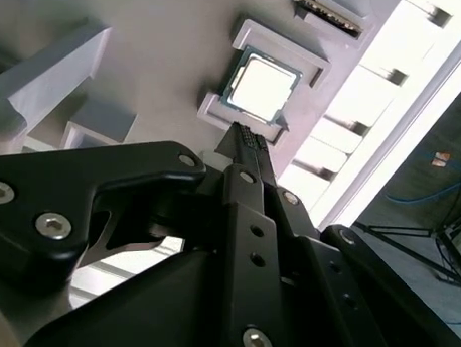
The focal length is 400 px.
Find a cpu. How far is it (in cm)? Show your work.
Pixel: (262, 87)
Opposite edges: (233, 72), (286, 99)
Size in pixels = sqrt((286 - 233)^2 + (99 - 72)^2) = 59 px
Actual size ≈ 3.5 cm
Depth = focal length * actual size / size in pixels = 400 * 3.5 / 59 = 23.7 cm
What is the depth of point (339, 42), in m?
0.233
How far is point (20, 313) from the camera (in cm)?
6.7
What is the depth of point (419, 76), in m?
0.249
